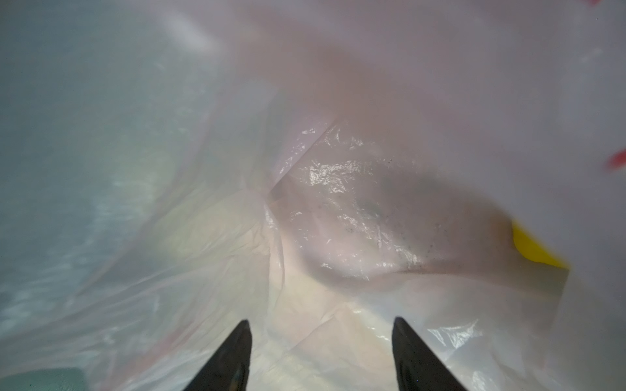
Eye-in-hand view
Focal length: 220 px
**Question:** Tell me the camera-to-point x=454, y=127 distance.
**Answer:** 233 millimeters

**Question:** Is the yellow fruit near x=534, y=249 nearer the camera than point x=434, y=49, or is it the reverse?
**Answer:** the yellow fruit near x=534, y=249

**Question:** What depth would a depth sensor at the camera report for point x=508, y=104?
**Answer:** 222 millimeters

